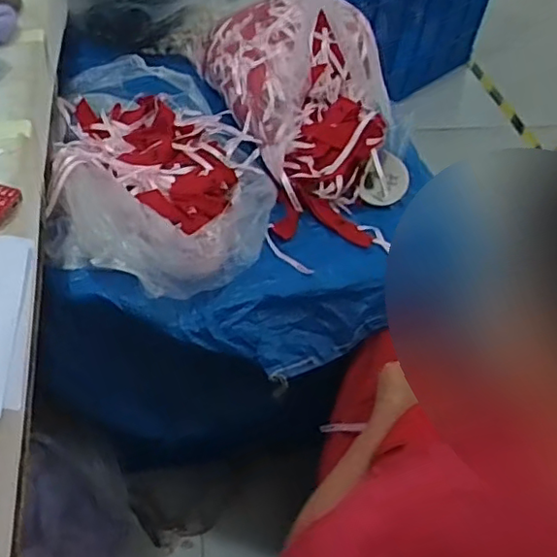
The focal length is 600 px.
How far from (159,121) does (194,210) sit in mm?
202

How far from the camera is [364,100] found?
1.075 m

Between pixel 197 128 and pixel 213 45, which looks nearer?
pixel 197 128

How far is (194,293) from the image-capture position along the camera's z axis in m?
0.813

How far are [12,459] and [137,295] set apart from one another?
12.28 inches

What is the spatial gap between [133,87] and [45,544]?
795 millimetres

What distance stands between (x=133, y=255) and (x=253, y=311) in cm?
17.7

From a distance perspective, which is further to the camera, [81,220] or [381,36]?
[381,36]

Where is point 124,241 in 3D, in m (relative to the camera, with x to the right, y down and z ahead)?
(-0.198, -0.049, 0.762)

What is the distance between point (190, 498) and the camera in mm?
1131

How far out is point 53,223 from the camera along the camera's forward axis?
34.25 inches

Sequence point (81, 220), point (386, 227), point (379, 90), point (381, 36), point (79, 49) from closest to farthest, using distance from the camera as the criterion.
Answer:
point (81, 220)
point (386, 227)
point (379, 90)
point (79, 49)
point (381, 36)

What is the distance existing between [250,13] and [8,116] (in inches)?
21.06

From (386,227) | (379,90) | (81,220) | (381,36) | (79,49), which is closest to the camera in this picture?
(81,220)

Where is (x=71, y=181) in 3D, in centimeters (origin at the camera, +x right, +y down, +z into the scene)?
(-30.9, -14.4, 87.0)

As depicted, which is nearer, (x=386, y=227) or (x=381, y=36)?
(x=386, y=227)

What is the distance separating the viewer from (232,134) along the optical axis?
1.015 metres

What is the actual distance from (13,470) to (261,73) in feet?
2.436

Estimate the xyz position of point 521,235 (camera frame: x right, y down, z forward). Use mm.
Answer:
(206, -38, 540)

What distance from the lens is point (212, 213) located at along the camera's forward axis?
34.68 inches

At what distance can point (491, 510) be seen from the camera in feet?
1.446

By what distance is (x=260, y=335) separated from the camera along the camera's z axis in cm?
81.9

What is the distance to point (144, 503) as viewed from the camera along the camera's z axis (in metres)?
1.131
